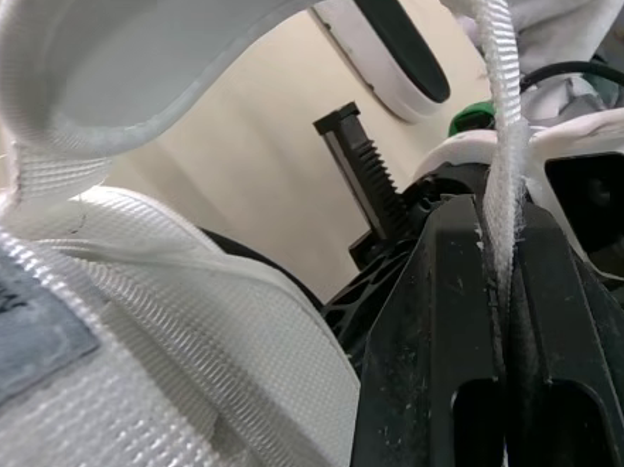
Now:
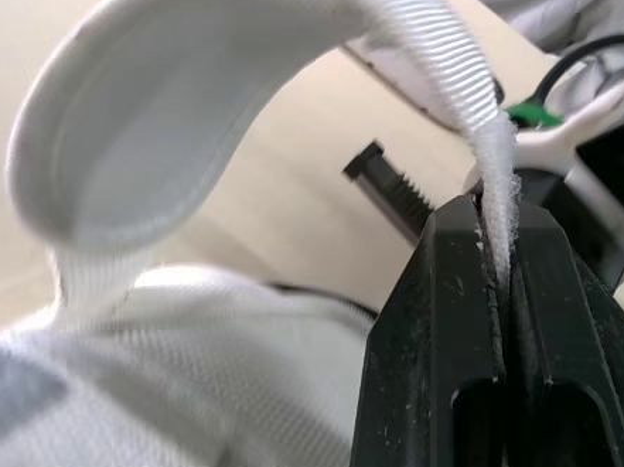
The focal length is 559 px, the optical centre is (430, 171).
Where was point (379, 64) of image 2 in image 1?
[338, 28]
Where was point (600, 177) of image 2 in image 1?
[557, 194]
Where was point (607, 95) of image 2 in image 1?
[585, 119]
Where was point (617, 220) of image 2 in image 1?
hidden
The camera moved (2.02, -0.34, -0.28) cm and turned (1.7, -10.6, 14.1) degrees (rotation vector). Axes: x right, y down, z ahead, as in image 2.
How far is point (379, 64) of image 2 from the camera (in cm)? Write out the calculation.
Same point in image 1: (338, 28)
Lens distortion: small
With the camera's turn undone = (338, 28) rotated by (-1.7, 10.6, -14.1) degrees = (412, 61)
Shift in x = 412 - 379 = 33 px
Pixels from centre = 412 - 430 = -18 px
Depth = (focal length × move right - pixels from centre × move ahead) / shift = (559 × 2.02 - (-18) × (-0.28)) / 33 = (1129.18 - 5.04) / 33 = 1124.14 / 33 = 34.1 cm
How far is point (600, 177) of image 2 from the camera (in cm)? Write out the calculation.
Same point in image 1: (557, 194)
Lens distortion: small
With the camera's turn undone = (557, 194) rotated by (-1.7, 10.6, -14.1) degrees = (675, 166)
Shift in x = 675 - 600 = 75 px
Pixels from centre = 675 - 430 = 245 px
Depth = (focal length × move right - pixels from centre × move ahead) / shift = (559 × 2.02 - 245 × (-0.28)) / 75 = (1129.18 - (-68.6)) / 75 = 1197.78 / 75 = 16.0 cm
